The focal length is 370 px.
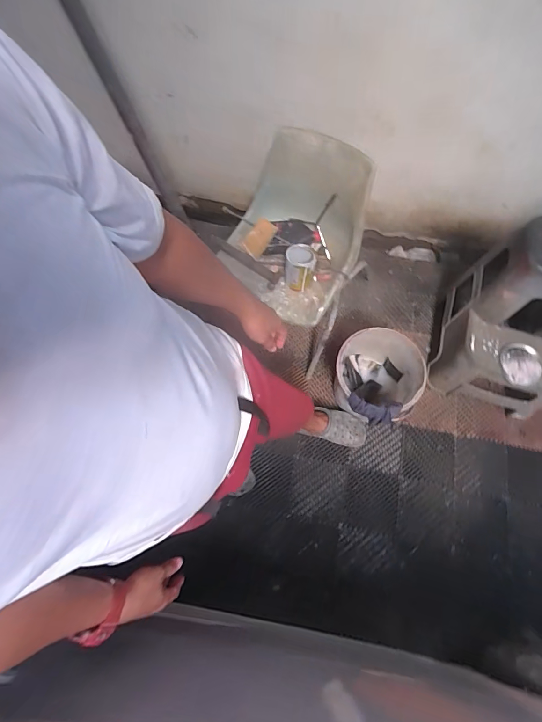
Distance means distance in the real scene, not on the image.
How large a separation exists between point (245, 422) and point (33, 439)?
1.363 ft

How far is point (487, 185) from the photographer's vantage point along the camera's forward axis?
143.9cm

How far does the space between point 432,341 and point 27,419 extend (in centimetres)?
159.2

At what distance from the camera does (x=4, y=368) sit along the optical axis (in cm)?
21.2

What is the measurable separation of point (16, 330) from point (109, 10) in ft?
4.857

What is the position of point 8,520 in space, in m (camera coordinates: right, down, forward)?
(-0.155, 0.092, 0.249)

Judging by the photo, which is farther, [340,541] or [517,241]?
[340,541]

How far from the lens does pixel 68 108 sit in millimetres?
240

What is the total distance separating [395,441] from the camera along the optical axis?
1.457 metres

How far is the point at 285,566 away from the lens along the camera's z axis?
1.330m

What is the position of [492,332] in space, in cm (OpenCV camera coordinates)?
(79.3, -10.8, 124.8)

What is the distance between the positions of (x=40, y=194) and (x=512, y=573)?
66.09 inches

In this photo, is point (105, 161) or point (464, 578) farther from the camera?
point (464, 578)

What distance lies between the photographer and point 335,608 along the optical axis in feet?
4.112

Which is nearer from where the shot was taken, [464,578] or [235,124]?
[464,578]

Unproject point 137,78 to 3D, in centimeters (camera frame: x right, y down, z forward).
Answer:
(-47.9, -103.6, 129.8)

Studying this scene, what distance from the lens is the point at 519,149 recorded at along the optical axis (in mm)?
1263

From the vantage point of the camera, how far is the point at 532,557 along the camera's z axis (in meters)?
1.292

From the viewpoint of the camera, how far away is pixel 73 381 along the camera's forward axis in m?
0.247

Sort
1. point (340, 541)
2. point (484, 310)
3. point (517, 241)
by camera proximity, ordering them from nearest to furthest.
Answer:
point (517, 241) → point (484, 310) → point (340, 541)

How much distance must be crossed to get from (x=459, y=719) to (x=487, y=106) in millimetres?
1661

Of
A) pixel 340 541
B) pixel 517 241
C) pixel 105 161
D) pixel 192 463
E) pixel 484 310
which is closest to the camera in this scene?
pixel 105 161

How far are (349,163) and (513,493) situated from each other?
1.320m
